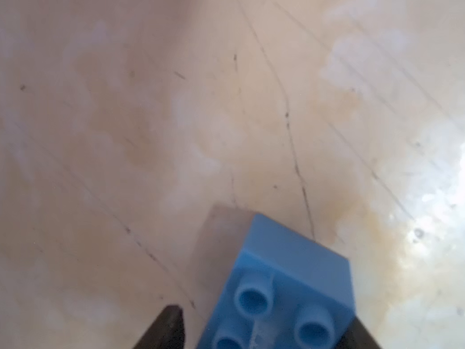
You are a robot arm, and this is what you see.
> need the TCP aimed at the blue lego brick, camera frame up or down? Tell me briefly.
Up, in the image.
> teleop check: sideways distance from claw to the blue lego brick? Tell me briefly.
0.3 in right to line up with the blue lego brick.
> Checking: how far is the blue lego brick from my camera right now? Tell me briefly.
2.9 in, roughly.
